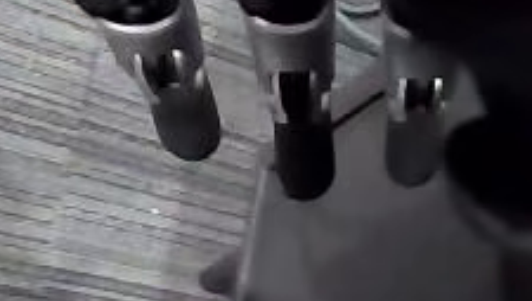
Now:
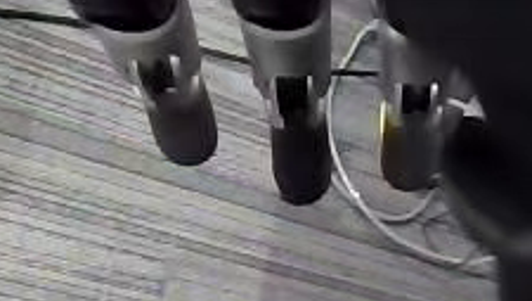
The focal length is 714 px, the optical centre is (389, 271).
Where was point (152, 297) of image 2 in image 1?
[82, 69]
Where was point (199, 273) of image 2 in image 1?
hidden
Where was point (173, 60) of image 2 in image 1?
on the gripper
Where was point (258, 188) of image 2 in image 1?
out of view
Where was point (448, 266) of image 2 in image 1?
hidden
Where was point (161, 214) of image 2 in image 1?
out of view
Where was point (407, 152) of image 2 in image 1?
on the gripper
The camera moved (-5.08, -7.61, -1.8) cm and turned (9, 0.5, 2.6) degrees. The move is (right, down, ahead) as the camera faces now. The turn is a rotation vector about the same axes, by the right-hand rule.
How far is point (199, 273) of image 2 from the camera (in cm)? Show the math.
Same point in image 1: hidden, so can't triangulate
Depth by eye ≈ 60.5 cm
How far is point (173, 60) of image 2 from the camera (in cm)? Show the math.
Same point in image 1: it moves with the camera, so can't triangulate
Depth by eye ≈ 14.2 cm
